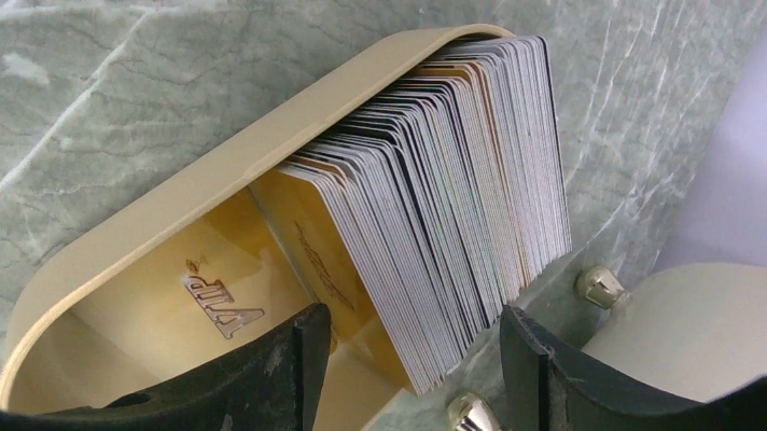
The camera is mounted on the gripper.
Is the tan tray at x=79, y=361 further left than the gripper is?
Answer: Yes.
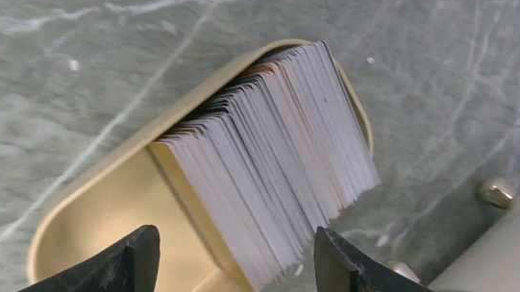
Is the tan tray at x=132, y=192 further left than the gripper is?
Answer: Yes.
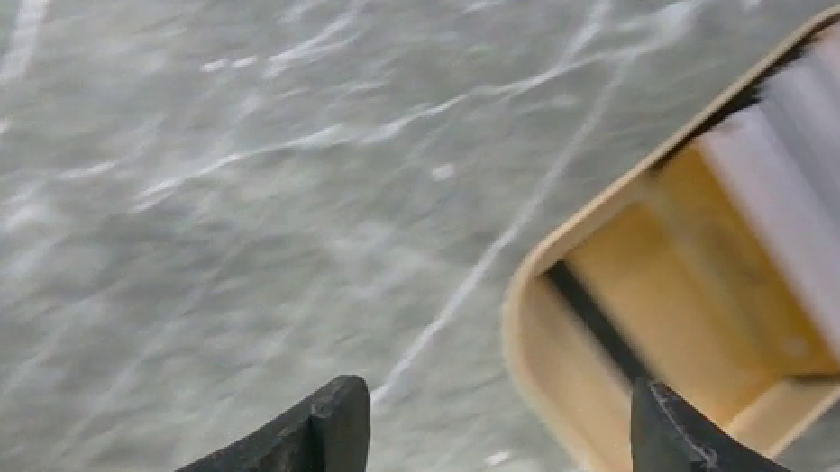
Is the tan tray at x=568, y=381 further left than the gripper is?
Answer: No.
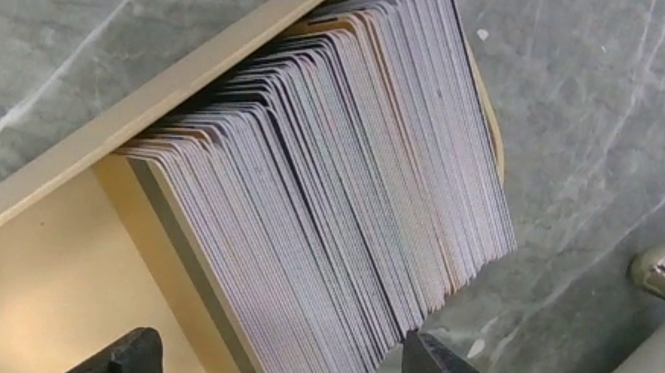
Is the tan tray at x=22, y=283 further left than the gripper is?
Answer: Yes.
